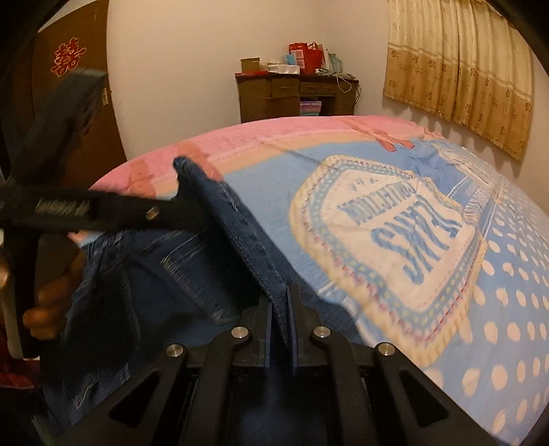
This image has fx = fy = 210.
Distance of the spot at column 316, row 289 from camera < 0.08 m?
1) No
2) Yes
1
Measure the straight-line distance from the spot at column 293, row 60 to the spot at column 316, row 289.
1) 2.267 m
2) 3.215 m
1
Who's farther from the camera here, the spot at column 440, row 350 or the spot at column 242, row 63?
1) the spot at column 242, row 63
2) the spot at column 440, row 350
1
What's the length of the vector from the spot at column 440, row 350 to the spot at column 120, row 113?
1) 0.218 m
2) 0.473 m
3) 2.235 m
4) 1.029 m
3
whether the spot at column 293, row 60 is farther from the viewer than the spot at column 223, row 173
1) Yes
2) No
1
What distance separates the spot at column 219, row 266 from the camera?
1) 0.412 m
2) 0.189 m
2
Measure the spot at column 223, row 173 to the spot at column 242, row 63, straight line.
1) 1.343 m
2) 1.969 m
2
Is the spot at column 120, row 113 less than 0.59 m from the camera?
1) Yes
2) No
2
